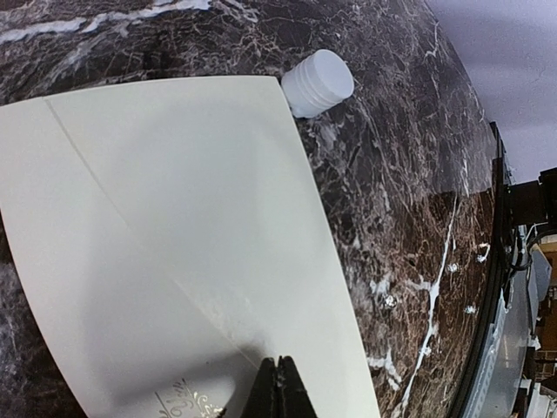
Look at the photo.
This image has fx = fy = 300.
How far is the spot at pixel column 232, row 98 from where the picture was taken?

Approx. 10.6 centimetres.

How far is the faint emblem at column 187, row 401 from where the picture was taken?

Approx. 7.6 centimetres.

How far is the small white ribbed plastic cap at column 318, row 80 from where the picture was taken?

Approx. 10.8 centimetres.

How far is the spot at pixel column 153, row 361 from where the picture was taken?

Approx. 7.4 centimetres.

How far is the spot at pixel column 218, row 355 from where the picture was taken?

Approx. 8.5 centimetres.

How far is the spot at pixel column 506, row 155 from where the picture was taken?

Approx. 49.0 centimetres.

